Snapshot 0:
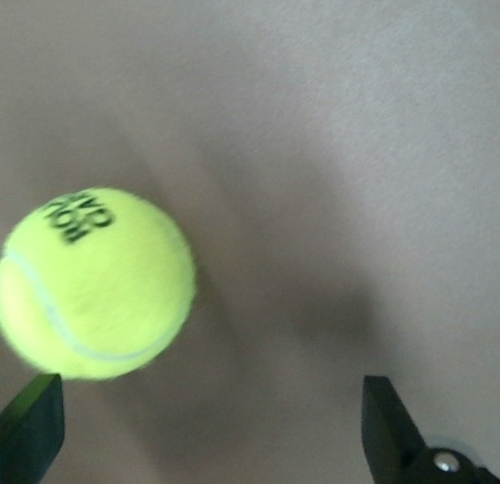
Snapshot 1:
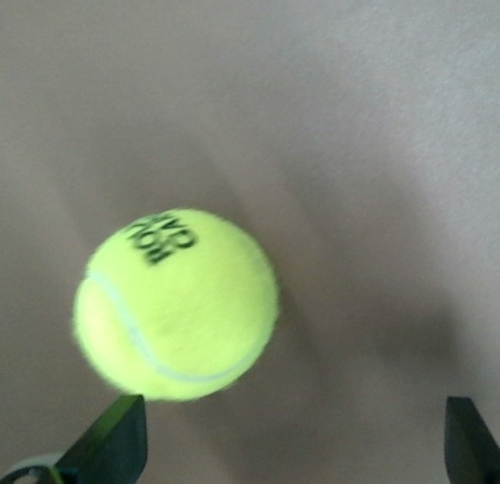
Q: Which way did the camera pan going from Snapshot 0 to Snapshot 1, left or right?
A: Left.
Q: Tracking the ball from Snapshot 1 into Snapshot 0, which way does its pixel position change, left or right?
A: Left.
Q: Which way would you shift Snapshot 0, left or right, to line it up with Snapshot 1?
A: Right.
